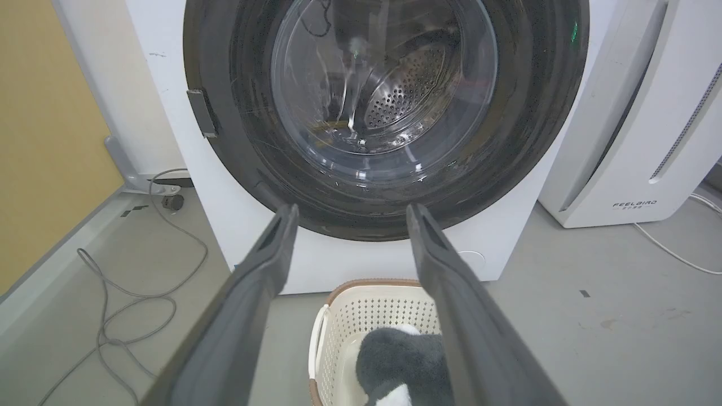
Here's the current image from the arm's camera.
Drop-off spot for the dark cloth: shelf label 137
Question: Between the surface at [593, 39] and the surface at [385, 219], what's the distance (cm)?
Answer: about 38.6 cm

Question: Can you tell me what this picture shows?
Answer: Two gripper fingers reach toward a front-loading washing machine, with a cream basket holding dark and white fabric on the grey floor in front of it.

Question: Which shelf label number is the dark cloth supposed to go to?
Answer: The dark cloth should go to shelf label 137.

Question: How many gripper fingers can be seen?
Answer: Two

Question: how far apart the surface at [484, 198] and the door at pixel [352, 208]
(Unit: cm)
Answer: about 21.6 cm

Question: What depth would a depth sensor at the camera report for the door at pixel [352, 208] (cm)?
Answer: about 45.9 cm

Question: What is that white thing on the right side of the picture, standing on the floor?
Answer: A white appliance with a vent slot

